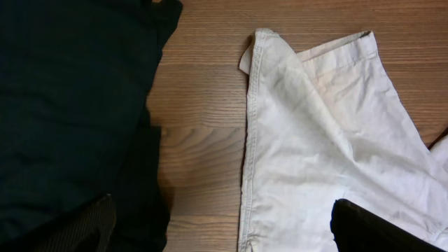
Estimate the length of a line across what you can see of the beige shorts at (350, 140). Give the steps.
Physical span ≈ 26.0 cm
Edges: (247, 140), (421, 140)
Span in the image = 421 - 247 = 174 px
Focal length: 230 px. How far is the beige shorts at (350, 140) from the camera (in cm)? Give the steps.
Depth = focal length · physical span / span in the image = 230 · 26.0 / 174 = 34.4 cm
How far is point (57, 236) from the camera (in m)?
0.063
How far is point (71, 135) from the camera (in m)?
0.283
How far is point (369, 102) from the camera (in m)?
0.332
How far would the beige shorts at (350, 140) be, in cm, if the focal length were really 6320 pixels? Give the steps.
Depth = focal length · physical span / span in the image = 6320 · 26.0 / 174 = 944.4 cm
